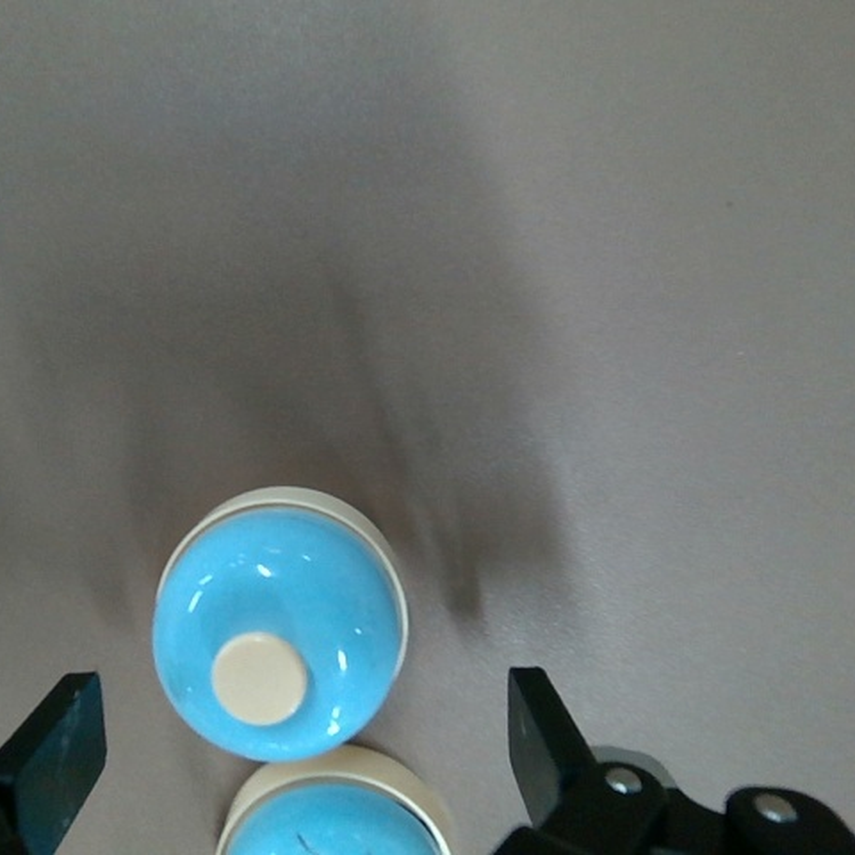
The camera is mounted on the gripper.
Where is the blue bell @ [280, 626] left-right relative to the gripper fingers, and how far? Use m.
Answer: 0.004 meters left
